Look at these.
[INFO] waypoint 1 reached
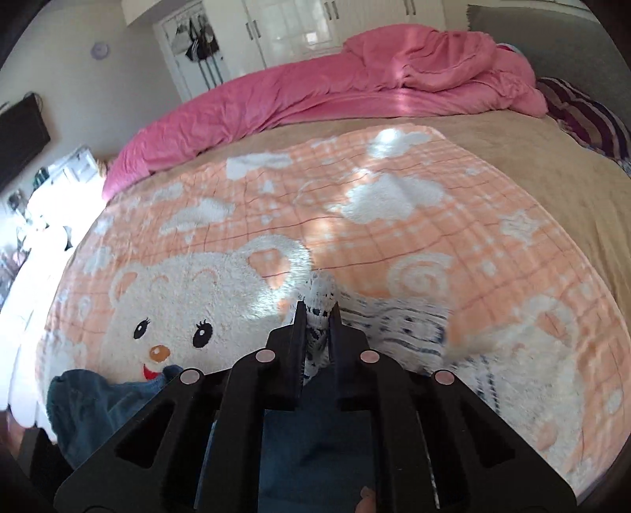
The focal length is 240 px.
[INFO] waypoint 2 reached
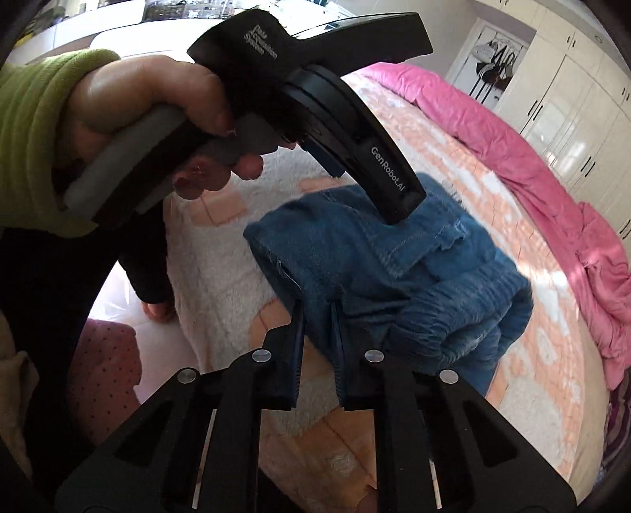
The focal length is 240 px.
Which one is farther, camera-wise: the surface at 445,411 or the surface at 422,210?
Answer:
The surface at 422,210
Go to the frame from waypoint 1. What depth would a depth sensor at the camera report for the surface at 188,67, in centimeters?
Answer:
Approximately 219 centimeters
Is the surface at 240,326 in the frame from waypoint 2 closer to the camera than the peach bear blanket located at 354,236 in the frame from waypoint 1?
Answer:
Yes
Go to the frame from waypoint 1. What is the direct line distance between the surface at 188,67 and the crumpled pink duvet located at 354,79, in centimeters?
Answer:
Approximately 312 centimeters
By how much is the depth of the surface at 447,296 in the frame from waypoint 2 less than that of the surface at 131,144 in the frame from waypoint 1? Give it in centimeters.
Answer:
58 centimeters
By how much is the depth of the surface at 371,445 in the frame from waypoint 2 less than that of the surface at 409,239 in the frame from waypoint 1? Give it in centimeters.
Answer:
15 centimeters
